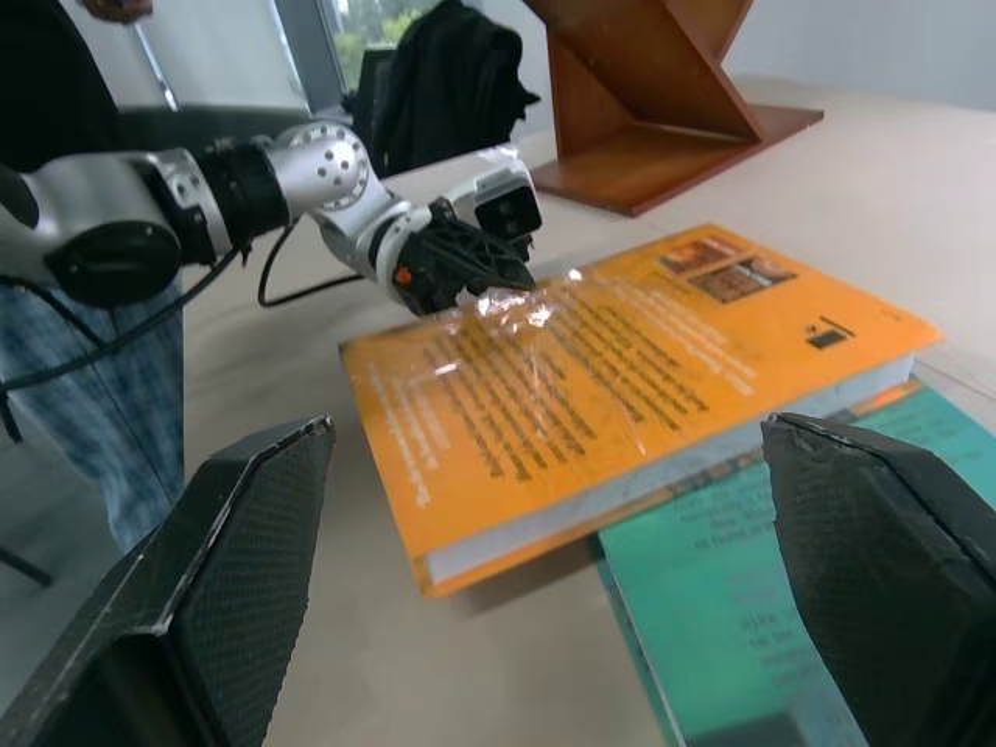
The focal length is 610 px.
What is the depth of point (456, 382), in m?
0.278
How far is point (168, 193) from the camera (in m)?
0.342
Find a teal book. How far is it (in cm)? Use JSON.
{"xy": [735, 676], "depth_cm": 18.2}
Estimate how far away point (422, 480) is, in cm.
23.0
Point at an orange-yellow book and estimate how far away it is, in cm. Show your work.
Position in the image: (526, 416)
Opposite edges: (381, 474), (882, 301)
Apparent size = √((882 − 381)² + (474 − 301)²) = 530 px
Actual size ≈ 22.7 cm
Distance from the camera = focal length × actual size ÷ apparent size = 610 × 22.7 ÷ 530 = 26.1 cm
